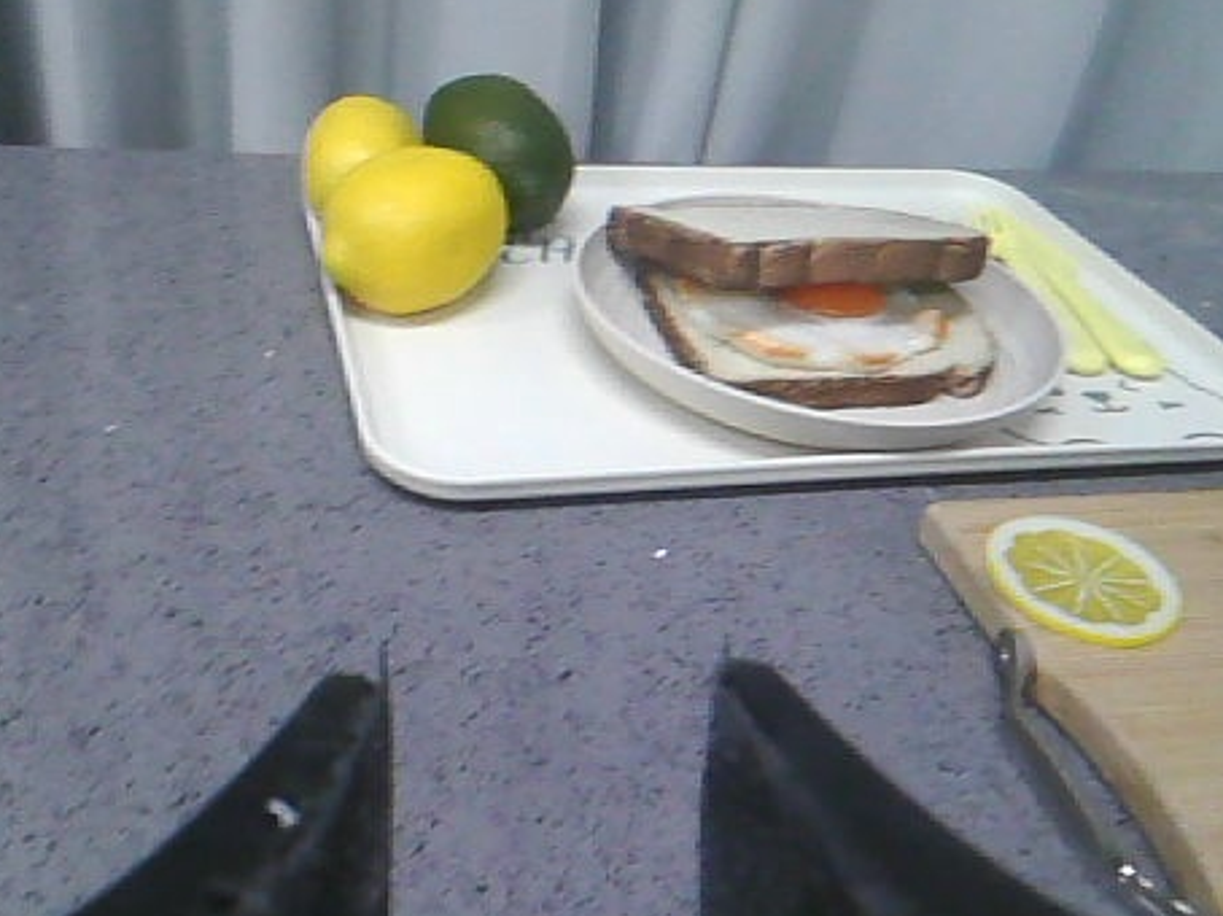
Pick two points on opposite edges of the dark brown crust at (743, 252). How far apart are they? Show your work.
Real size ≈ 15.2 cm
Endpoints: (608, 243), (982, 270)
Size in the image = √((982 - 608)² + (270 - 243)²) = 375 px
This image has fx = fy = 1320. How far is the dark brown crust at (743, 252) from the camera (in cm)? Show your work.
Depth = focal length × real size / size in the image = 1320 × 15.2 / 375 = 53.5 cm
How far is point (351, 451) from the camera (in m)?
0.458
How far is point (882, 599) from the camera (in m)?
0.422
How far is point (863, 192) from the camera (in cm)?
69.7
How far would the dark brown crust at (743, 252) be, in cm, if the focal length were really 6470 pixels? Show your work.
Depth = focal length × real size / size in the image = 6470 × 15.2 / 375 = 262.3 cm
